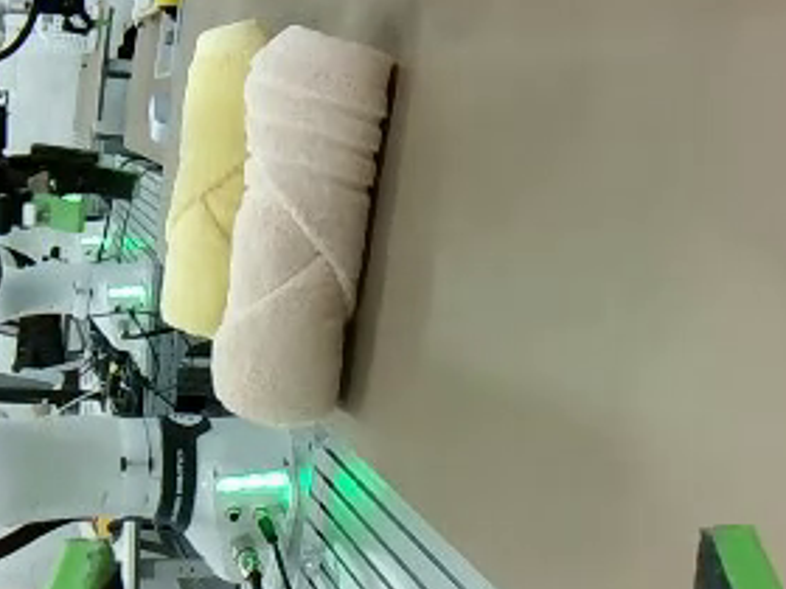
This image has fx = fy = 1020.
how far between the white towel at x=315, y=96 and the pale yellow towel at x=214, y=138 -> 18.5 centimetres
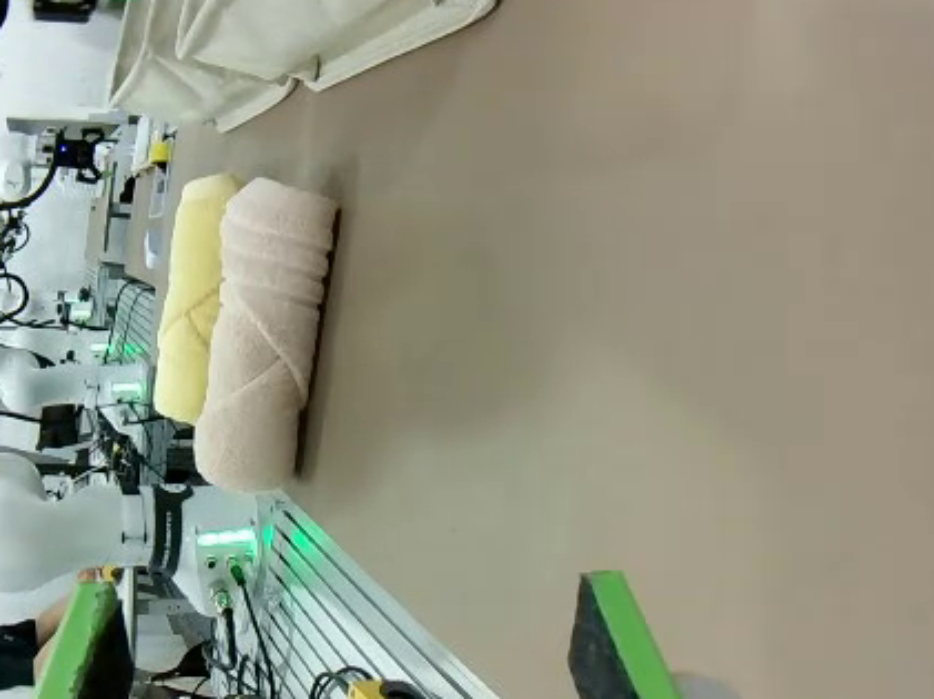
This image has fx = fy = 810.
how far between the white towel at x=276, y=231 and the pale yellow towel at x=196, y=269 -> 18.6 centimetres
